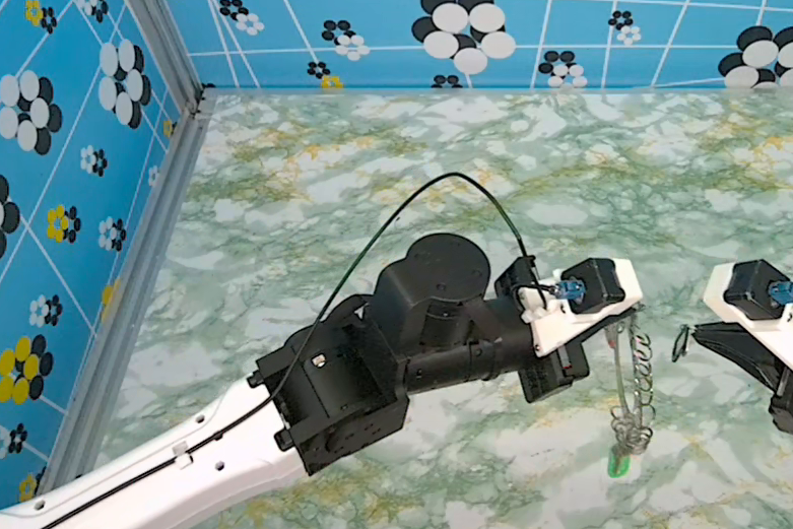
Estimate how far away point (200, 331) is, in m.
0.96
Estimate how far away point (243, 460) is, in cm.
44.8
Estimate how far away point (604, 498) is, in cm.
83.1
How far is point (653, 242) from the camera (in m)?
1.04
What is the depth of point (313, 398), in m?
0.48
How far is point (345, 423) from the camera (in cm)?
47.3
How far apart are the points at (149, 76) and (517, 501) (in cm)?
82.4
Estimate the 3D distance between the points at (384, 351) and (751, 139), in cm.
83.3
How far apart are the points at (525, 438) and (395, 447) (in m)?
0.15
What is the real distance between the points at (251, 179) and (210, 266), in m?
0.15
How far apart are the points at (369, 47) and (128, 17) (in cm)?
35.1
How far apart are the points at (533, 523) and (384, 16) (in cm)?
73.8
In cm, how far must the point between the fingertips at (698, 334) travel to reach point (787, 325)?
13.2
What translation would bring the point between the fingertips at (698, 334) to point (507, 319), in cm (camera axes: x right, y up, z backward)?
-15.6, 2.5, 6.0
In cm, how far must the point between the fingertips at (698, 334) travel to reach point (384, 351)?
26.5
